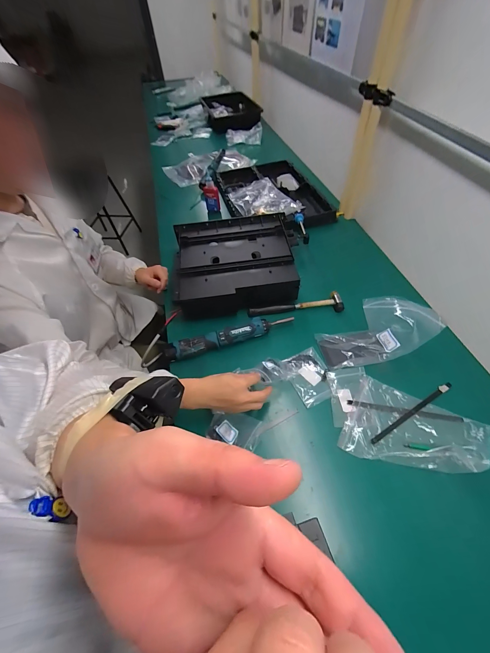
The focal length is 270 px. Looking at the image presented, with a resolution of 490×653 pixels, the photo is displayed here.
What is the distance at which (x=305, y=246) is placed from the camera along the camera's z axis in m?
0.84

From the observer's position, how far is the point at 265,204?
1.02m

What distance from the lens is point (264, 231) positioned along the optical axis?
0.81 meters

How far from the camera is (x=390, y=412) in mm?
561

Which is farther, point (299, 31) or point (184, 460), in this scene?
point (299, 31)

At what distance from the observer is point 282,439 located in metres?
0.56

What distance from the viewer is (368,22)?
2.386ft

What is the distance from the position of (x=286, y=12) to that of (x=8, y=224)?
1418mm

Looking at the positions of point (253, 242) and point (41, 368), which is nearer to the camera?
point (41, 368)

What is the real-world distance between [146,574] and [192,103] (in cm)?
258.4

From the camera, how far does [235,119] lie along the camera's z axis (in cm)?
148.1

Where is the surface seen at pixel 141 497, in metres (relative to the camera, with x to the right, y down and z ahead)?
(-0.047, 0.078, 0.124)

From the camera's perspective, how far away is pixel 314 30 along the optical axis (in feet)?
3.15

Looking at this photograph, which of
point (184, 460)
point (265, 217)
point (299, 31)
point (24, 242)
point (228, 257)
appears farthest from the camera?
point (299, 31)

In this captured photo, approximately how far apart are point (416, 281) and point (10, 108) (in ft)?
3.83

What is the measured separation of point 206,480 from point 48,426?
19.1 centimetres

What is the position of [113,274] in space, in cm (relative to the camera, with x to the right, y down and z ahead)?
(-41.1, -16.2, 84.8)

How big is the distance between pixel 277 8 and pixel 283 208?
939mm

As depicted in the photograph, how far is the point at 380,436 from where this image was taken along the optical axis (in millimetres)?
533

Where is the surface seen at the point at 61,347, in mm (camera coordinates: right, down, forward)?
(-220, 25, 325)

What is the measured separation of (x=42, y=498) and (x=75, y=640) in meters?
0.10

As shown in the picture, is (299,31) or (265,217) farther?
(299,31)

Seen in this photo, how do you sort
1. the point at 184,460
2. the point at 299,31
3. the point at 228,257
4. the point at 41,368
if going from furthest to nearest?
the point at 299,31, the point at 228,257, the point at 41,368, the point at 184,460
